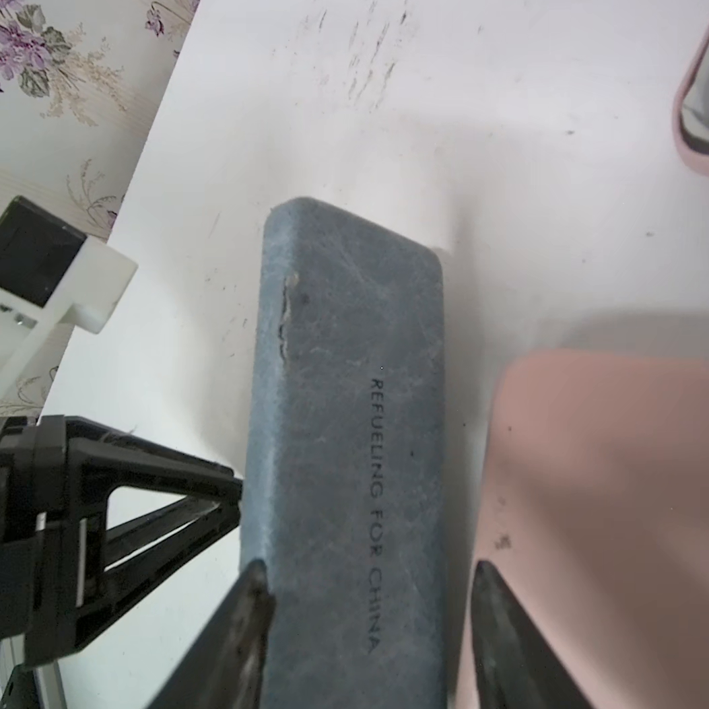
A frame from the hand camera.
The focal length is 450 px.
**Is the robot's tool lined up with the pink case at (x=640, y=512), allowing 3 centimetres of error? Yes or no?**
no

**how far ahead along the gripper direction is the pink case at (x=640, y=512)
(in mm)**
approx. 13 millimetres

